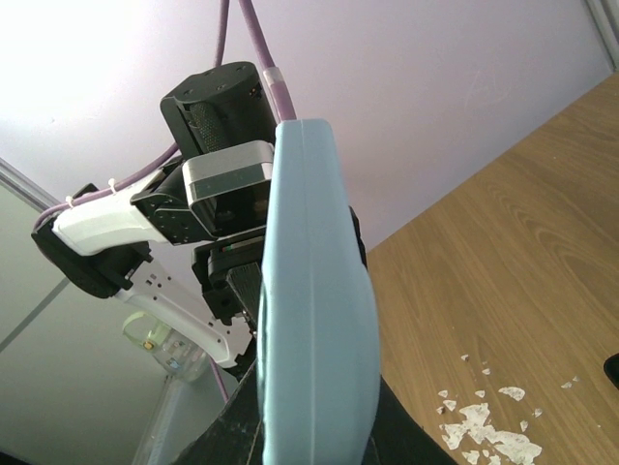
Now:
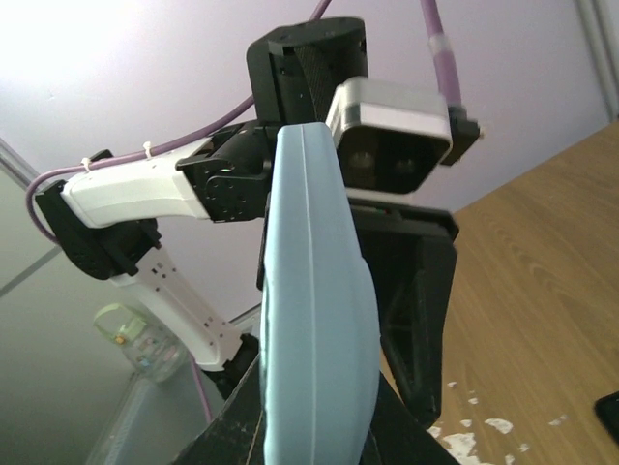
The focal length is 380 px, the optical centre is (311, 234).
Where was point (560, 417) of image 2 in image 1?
[572, 379]
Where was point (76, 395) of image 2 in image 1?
[117, 401]
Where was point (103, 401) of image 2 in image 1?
[143, 404]
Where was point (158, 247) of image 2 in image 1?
moved
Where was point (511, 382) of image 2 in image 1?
[522, 349]
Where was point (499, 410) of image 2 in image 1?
[512, 378]
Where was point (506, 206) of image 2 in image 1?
[509, 173]
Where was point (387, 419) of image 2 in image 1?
on the gripper
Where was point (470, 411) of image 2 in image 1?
[484, 381]
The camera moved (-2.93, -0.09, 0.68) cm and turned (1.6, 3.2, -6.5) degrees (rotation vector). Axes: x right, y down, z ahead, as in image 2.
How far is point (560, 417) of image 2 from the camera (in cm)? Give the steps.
Match in image 1: (572, 379)
Lens distortion: small
Corrected for the turn = (572, 379) rotated by (-1.6, -3.2, 6.5) degrees = (527, 413)
Shift in x = 527 - 560 = -33 px
Pixels from centre = 527 - 311 = 216 px
Depth = (focal length · move right - pixels from centre · move ahead) / shift = (380 · (-2.93) - 216 · 0.68) / (-33) = (-1113.4 - 146.88) / (-33) = -1260.28 / (-33) = 38.2 cm
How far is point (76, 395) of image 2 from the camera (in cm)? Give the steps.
Match in image 1: (117, 401)
Lens distortion: small
Corrected for the turn = (117, 401) rotated by (-1.6, -3.2, 6.5) degrees = (68, 394)
Shift in x = 68 - 76 = -8 px, too small to triangulate
Estimated depth ≈ 108.9 cm
